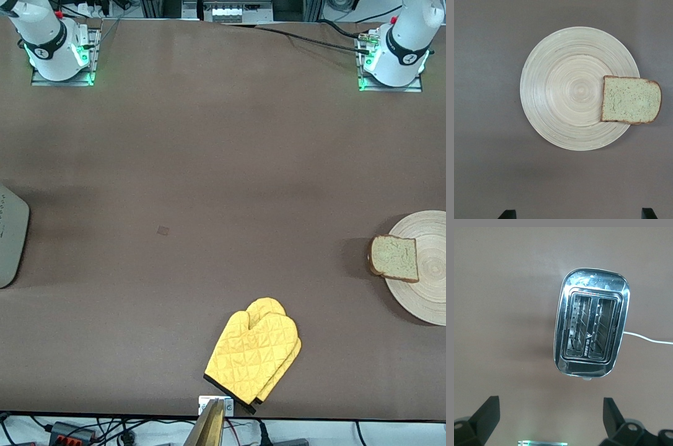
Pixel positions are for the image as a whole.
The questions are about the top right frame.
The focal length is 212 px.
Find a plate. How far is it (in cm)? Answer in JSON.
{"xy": [562, 109], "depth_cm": 55.3}
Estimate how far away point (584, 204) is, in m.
0.599
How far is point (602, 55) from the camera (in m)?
0.521
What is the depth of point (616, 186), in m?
0.589
